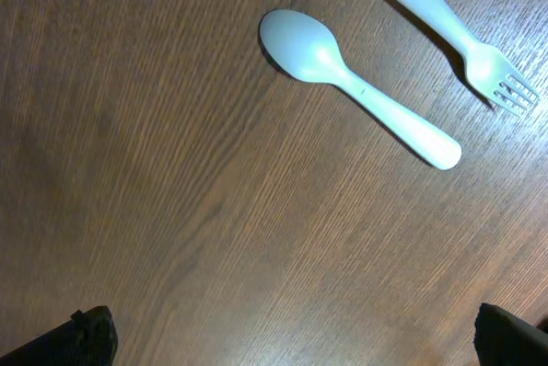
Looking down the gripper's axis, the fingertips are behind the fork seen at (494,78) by 16.7 centimetres.
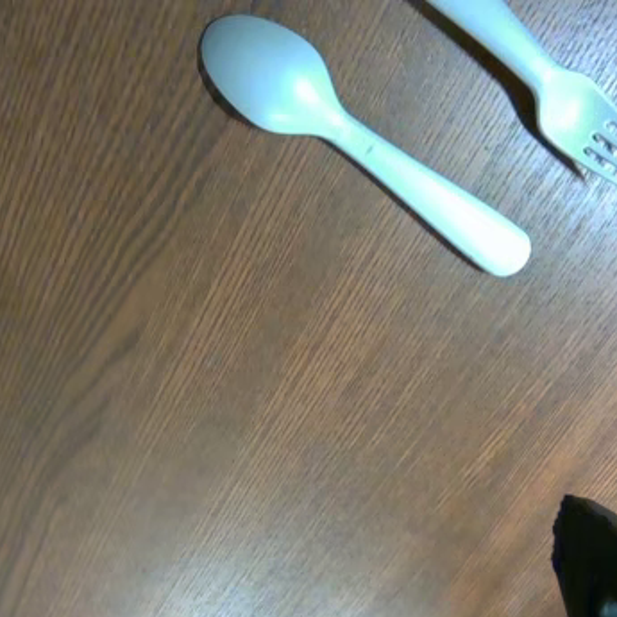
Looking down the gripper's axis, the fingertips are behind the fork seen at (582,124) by 16.7 centimetres.
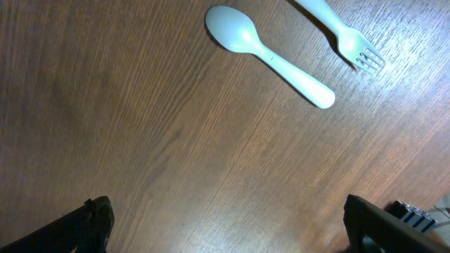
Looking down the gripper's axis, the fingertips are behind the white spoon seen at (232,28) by 15.6 centimetres.
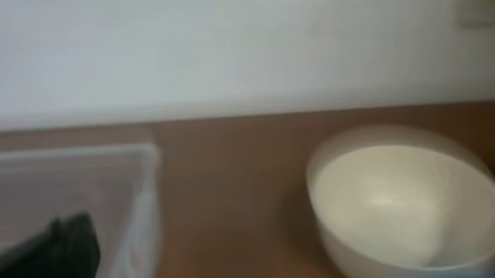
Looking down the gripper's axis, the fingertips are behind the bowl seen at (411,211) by 27.7 centimetres.
